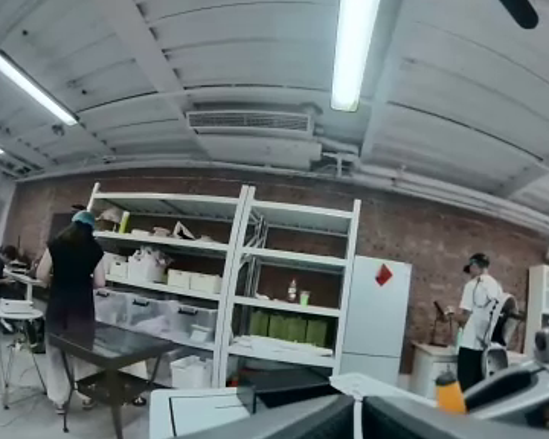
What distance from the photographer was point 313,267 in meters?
2.38

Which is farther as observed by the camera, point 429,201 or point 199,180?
point 199,180

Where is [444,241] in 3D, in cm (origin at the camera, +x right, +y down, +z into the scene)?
(204.3, 17.6, 230.7)

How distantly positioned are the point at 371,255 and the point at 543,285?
8.031 feet

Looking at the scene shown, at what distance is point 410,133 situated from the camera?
217.8cm

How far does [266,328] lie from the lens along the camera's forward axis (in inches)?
80.94

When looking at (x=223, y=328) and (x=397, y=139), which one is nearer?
(x=223, y=328)

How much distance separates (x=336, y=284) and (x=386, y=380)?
3.774 ft

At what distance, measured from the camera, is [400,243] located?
2.42 metres

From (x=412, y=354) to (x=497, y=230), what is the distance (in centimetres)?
211.5

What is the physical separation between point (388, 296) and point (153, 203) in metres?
2.67

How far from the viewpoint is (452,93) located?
156.2 centimetres

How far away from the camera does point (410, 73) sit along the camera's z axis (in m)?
1.60

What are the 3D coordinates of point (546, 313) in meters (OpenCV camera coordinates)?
(3.371, 0.980, 1.400)

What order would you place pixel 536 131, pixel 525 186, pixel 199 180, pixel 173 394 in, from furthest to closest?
pixel 199 180
pixel 525 186
pixel 536 131
pixel 173 394

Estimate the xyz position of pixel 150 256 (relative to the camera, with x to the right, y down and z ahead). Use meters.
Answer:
(-1.278, 0.322, 2.373)

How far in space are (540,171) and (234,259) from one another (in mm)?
3375

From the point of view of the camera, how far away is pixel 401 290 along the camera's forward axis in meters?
1.69

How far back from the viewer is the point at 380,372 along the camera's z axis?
1.50m

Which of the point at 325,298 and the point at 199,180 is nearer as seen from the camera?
the point at 325,298

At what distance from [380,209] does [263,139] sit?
154.4cm

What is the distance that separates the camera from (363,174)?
251.3cm

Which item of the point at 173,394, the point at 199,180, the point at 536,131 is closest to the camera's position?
the point at 173,394
